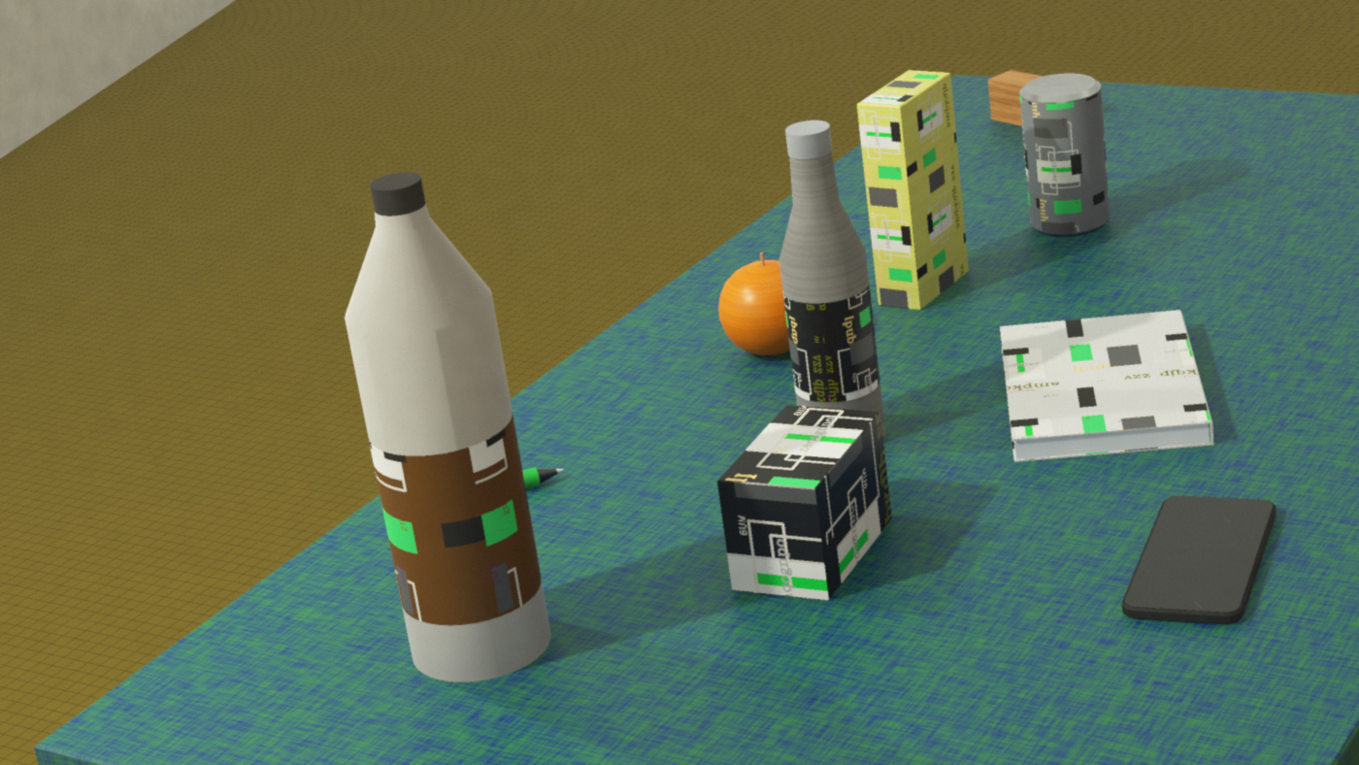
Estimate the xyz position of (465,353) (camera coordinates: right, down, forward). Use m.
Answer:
(-0.125, -0.017, 1.497)

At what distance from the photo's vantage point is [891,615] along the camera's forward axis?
5.188ft

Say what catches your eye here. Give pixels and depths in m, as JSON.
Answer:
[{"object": "bottle", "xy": [826, 284], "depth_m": 1.748}, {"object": "phone", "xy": [1200, 560], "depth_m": 1.577}]

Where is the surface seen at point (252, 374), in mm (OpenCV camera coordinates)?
(-636, -12, 3828)

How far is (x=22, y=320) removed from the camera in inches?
164.06

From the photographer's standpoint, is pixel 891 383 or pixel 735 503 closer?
pixel 735 503

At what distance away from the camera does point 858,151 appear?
2.38 metres

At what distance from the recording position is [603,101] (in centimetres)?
484.2

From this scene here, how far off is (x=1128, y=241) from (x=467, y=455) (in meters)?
0.77

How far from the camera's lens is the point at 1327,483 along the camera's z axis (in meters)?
1.66

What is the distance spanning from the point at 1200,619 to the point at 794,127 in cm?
44.5

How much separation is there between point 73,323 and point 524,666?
2702mm

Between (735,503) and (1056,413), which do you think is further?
(1056,413)

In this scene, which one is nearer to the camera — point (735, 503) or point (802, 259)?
point (735, 503)

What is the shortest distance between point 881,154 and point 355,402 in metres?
1.82

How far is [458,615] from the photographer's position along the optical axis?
1556 millimetres

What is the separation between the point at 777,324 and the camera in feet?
6.35

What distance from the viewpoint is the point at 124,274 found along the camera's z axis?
14.134 ft
